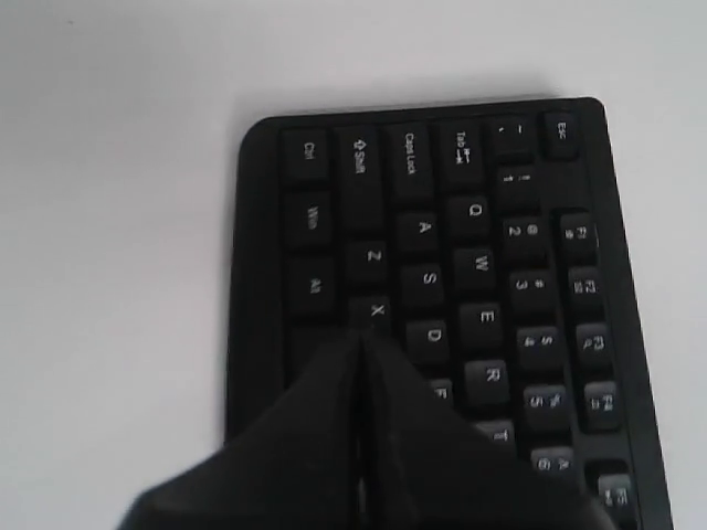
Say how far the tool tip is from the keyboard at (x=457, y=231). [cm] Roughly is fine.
9
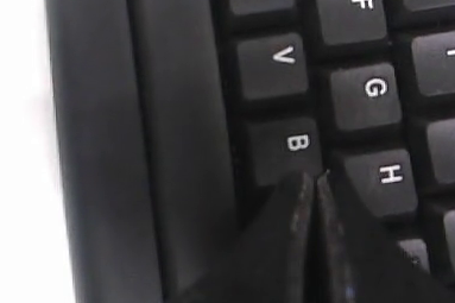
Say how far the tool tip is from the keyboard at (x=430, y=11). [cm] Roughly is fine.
6
